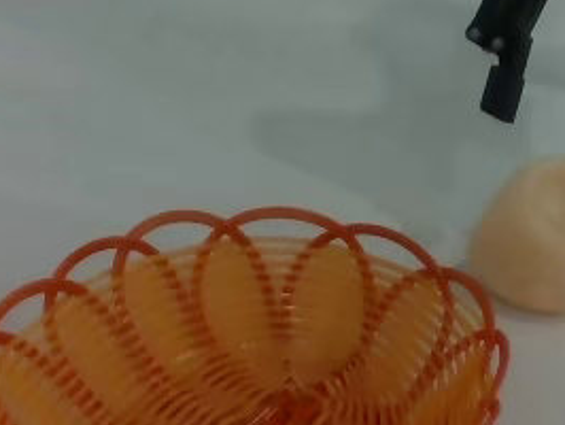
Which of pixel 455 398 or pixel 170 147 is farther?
pixel 170 147

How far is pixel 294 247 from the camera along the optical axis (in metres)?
0.42

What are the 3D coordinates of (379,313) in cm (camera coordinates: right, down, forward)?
(3.1, 3.2, 41.6)

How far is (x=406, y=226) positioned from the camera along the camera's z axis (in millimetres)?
527

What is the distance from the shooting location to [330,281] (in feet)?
1.38

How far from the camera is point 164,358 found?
0.39 m

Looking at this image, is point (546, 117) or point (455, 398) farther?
point (546, 117)

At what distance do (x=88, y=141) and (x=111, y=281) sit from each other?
17.8 cm

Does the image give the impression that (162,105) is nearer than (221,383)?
No

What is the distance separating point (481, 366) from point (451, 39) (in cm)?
35.4

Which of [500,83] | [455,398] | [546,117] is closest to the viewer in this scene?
[455,398]

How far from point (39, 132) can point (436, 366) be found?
0.23 meters

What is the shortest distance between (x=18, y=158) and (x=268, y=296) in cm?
16.6

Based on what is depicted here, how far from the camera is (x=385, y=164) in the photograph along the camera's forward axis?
56.9 centimetres

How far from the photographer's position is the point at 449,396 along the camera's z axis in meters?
0.39

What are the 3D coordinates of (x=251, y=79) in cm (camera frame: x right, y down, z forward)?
(-1.5, -6.5, 62.5)

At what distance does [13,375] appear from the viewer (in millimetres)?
356

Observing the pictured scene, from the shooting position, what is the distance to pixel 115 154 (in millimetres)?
546

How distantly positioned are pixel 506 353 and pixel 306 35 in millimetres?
341

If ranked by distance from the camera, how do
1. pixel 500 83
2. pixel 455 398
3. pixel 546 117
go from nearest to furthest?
pixel 455 398
pixel 500 83
pixel 546 117

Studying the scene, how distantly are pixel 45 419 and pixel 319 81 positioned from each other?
30.9 centimetres

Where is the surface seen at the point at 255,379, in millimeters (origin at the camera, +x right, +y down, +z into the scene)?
(-8, 51, 400)

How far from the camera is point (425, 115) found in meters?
0.61
